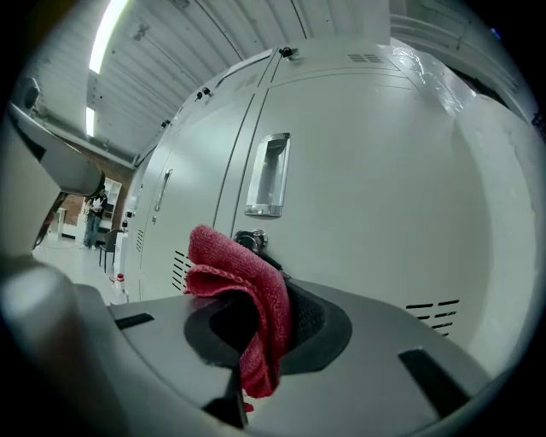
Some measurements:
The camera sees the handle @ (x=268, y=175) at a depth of 0.138 m.
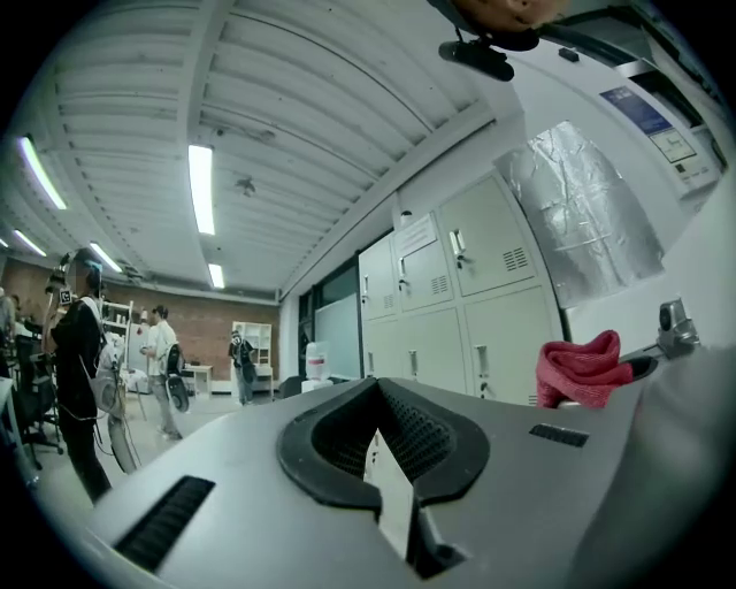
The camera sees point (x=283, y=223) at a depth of 2.211 m.
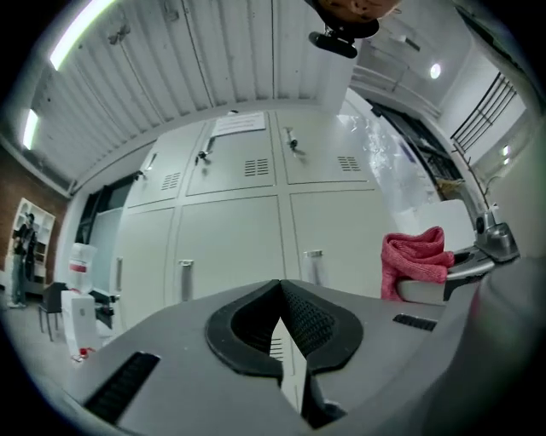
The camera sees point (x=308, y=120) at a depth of 0.460 m.
